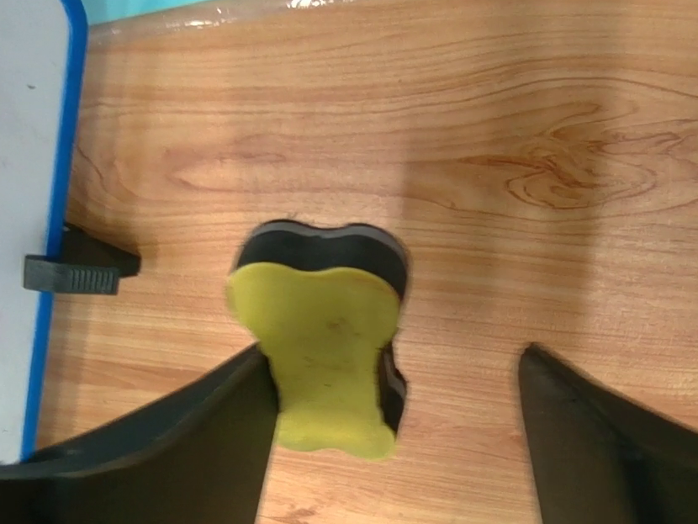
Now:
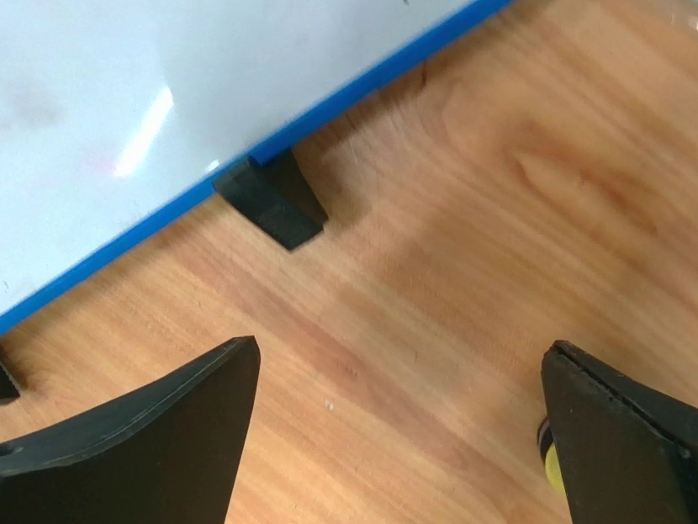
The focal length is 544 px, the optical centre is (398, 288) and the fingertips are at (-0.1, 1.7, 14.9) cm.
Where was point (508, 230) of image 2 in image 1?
[211, 225]
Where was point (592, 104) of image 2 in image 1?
[189, 112]
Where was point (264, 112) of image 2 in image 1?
[29, 231]
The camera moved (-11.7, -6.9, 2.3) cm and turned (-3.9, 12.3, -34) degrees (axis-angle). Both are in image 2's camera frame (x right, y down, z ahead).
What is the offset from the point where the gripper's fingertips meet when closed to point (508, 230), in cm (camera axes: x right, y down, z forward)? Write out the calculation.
In image 1: (211, 225)
Lens distortion: small
Without the rotation = (211, 225) rotated by (3.9, -12.3, 34) degrees = (160, 41)
Disparity in x = 160 - 508 = -348 px
Pixels from centre = 160 - 398 = -238 px
Depth = (focal length × move right - pixels from centre × move ahead) / disparity = (544 × (-11.7) - (-238) × 2.3) / (-348) = (-6364.8 - (-547.4)) / (-348) = -5817.4 / (-348) = 16.7 cm
Right of the camera = (x - centre x) × depth / focal length = (508 - 398) × 16.7 / 544 = 3.4 cm
Down from the camera = (y - centre y) × depth / focal length = (230 - 288) × 16.7 / 544 = -1.8 cm
From the fingertips = (right, down, depth) - fingertips = (3.4, -1.8, 16.7) - (-0.1, 1.7, 14.9) = (3.5, -3.5, 1.8) cm
If I closed now, would that point be between the fingertips? no
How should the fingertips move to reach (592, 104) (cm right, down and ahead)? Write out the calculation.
In image 1: (189, 112)
Lens distortion: small
Without the rotation = (189, 112) rotated by (3.9, -12.3, 34) degrees = (209, -81)
Disparity in x = 209 - 592 = -383 px
Pixels from centre = 209 - 398 = -189 px
Depth = (focal length × move right - pixels from centre × move ahead) / disparity = (544 × (-11.7) - (-189) × 2.3) / (-383) = (-6364.8 - (-434.7)) / (-383) = -5930.1 / (-383) = 15.5 cm
Right of the camera = (x - centre x) × depth / focal length = (592 - 398) × 15.5 / 544 = 5.5 cm
Down from the camera = (y - centre y) × depth / focal length = (104 - 288) × 15.5 / 544 = -5.2 cm
From the fingertips = (right, down, depth) - fingertips = (5.5, -5.2, 15.5) - (-0.1, 1.7, 14.9) = (5.6, -6.9, 0.6) cm
If I closed now, would that point be between the fingertips? no
